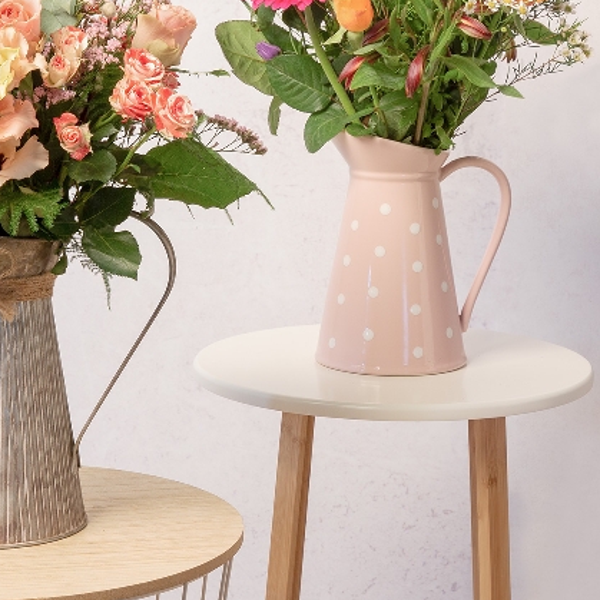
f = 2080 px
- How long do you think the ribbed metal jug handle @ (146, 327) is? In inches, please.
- 7.9 in
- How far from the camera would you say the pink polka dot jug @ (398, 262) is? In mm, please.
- 1849 mm
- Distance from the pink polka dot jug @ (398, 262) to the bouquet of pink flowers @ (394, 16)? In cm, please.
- 22.2 cm
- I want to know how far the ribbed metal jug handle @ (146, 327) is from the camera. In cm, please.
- 174.2 cm
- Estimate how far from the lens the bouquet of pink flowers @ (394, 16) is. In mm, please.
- 1786 mm
